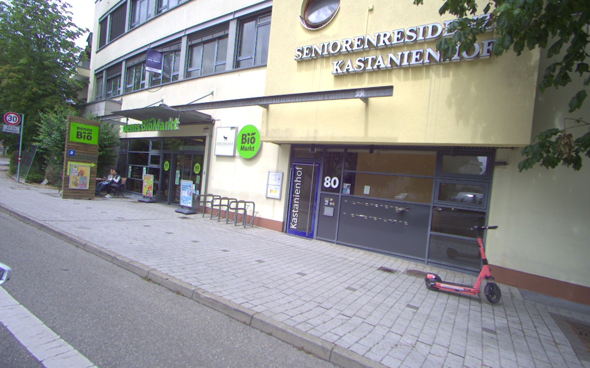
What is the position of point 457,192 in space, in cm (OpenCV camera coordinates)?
(508, 0, 954)

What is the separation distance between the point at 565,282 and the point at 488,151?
9.29ft

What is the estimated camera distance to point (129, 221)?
846cm

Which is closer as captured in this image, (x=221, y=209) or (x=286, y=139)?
(x=286, y=139)

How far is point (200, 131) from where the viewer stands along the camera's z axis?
1183 centimetres

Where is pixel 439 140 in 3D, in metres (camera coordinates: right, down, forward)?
(3.01, -1.05, 6.38)

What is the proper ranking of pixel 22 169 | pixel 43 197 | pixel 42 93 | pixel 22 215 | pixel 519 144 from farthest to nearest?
pixel 22 169 > pixel 42 93 > pixel 43 197 > pixel 22 215 > pixel 519 144

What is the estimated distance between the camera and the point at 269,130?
28.8 feet

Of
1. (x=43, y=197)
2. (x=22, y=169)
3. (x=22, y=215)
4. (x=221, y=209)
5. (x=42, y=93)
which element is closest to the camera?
(x=22, y=215)

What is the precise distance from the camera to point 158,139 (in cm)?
1387

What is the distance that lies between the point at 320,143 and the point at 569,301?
20.0ft

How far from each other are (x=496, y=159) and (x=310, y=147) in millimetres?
4813

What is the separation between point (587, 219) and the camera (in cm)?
577

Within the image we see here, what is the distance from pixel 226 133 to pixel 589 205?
32.1ft

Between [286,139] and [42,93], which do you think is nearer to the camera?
[286,139]

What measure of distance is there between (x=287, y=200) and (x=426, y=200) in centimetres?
408

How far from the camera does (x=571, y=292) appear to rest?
5829 millimetres

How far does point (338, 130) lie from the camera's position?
7598 mm

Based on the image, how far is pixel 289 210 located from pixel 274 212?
1.80 feet

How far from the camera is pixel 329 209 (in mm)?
8652

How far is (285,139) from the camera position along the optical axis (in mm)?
8467

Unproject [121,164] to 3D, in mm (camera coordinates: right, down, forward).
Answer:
(-9317, -1408, 16158)

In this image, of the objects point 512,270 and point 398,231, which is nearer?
point 512,270
